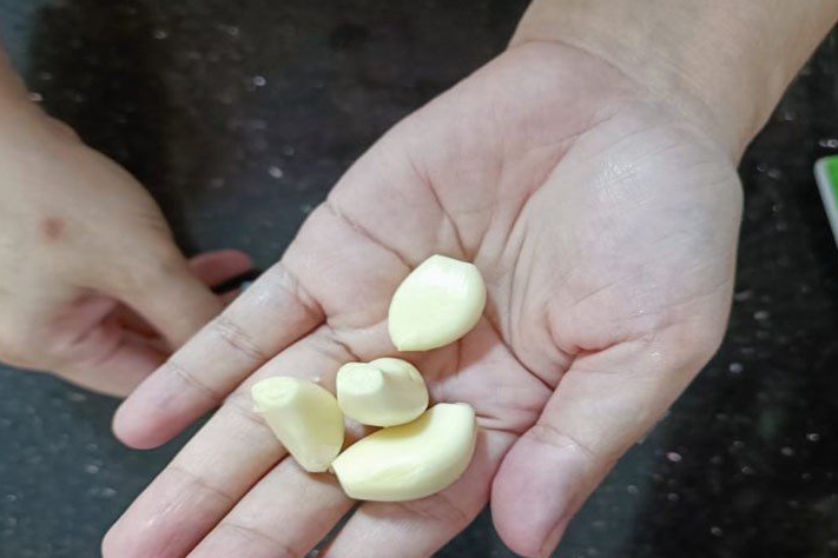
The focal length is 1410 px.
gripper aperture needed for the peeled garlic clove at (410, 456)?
1.7 centimetres

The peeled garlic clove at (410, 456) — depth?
32.6 centimetres

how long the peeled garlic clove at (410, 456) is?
3.4 centimetres

